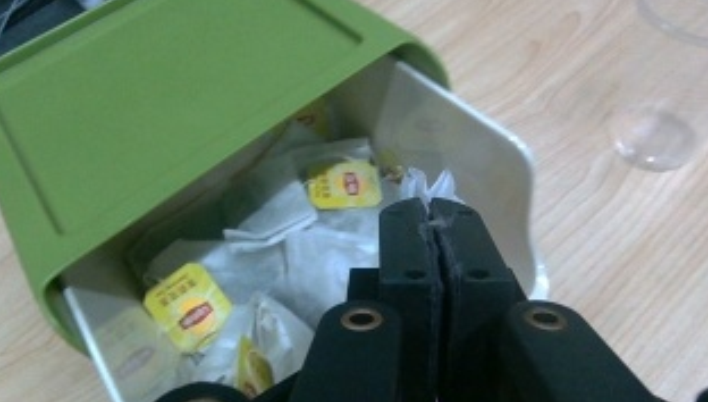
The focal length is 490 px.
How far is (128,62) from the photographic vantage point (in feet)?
0.65

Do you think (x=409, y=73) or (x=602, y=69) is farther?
(x=602, y=69)

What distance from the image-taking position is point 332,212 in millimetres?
216

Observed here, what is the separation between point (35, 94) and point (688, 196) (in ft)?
1.03

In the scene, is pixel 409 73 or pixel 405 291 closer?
pixel 405 291

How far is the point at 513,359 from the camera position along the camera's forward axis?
2.71 inches

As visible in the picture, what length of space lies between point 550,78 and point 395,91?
18.0 cm

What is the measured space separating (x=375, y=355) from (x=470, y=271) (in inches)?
1.01

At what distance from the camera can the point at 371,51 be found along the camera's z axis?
168 millimetres

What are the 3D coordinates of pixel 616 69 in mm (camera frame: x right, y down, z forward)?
(173, -87, 319)

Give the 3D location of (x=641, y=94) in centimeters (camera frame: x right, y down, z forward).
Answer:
(14.9, -5.5, 25.0)

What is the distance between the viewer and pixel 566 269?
24.8 cm

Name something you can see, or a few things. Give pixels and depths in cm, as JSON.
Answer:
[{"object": "green box", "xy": [159, 98], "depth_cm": 18.0}]

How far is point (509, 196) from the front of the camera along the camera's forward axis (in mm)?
169

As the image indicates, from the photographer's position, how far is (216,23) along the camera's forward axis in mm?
201

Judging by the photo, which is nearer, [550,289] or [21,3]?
[550,289]

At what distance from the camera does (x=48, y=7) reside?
5.917 ft
